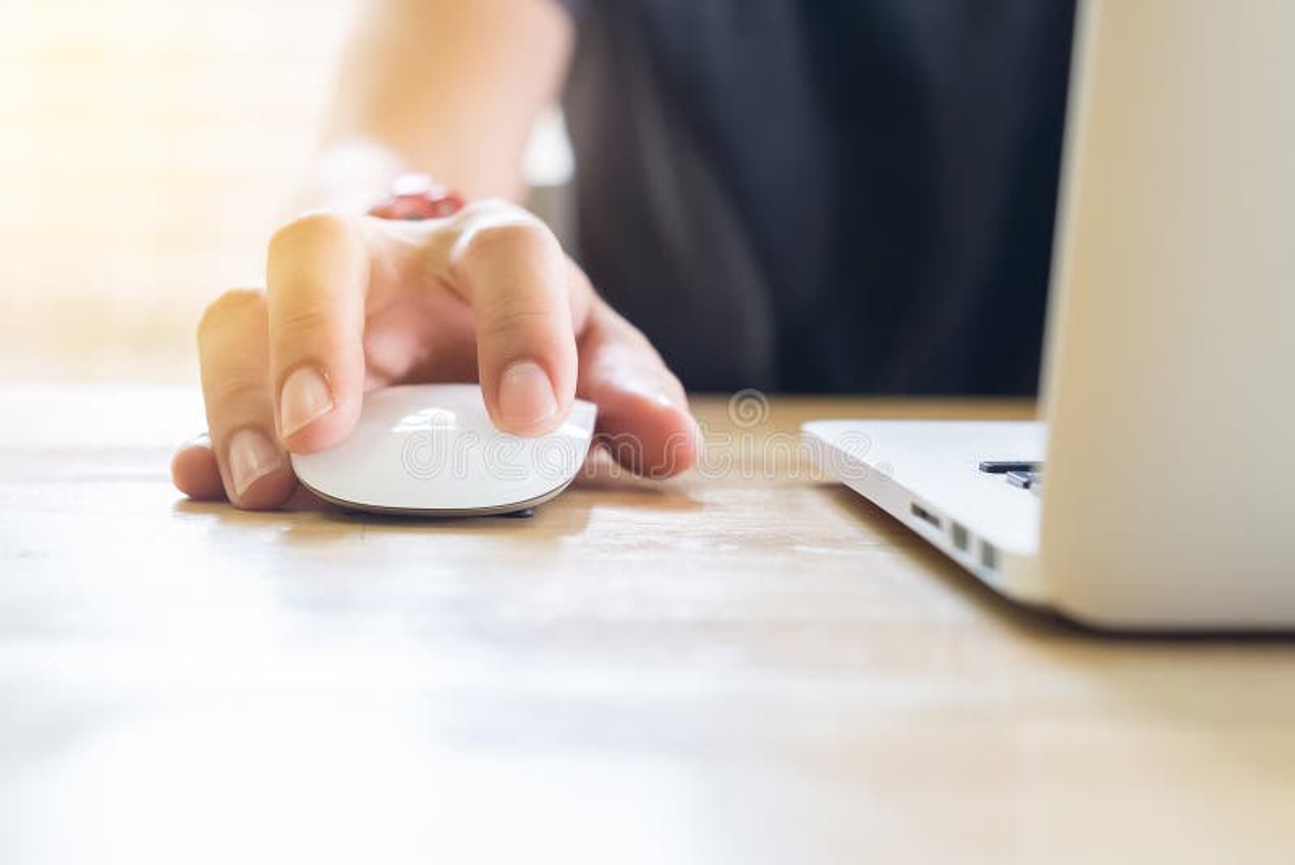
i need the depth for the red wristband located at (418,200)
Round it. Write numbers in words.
Forty-four centimetres

